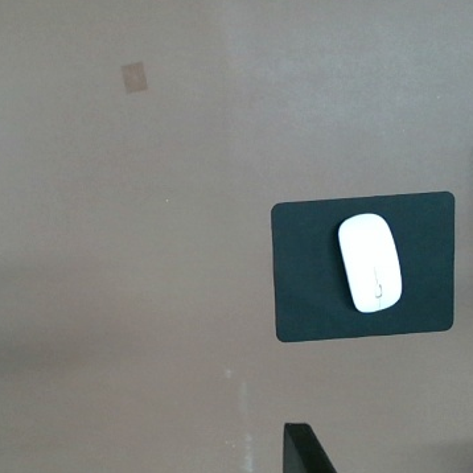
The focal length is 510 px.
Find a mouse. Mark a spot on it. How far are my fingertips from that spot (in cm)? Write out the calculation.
Where the fingertips would meet: at (134, 434), depth: about 16.4 cm
Mouse: at (366, 242), depth: about 55.9 cm
Ahead = object depth - fingertip depth = 55.9 - 16.4 = 39.5 cm
Right of the fingertips: about 22.9 cm
Down from the fingertips: about -6.1 cm
Straight-line distance = sqrt(ahead^2 + right^2 + down^2) = sqrt(39.5^2 + 22.9^2 + (-6.1)^2) = 46.1 cm
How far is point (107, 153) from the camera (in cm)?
56.2
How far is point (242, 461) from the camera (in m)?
0.618
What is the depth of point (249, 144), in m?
0.561
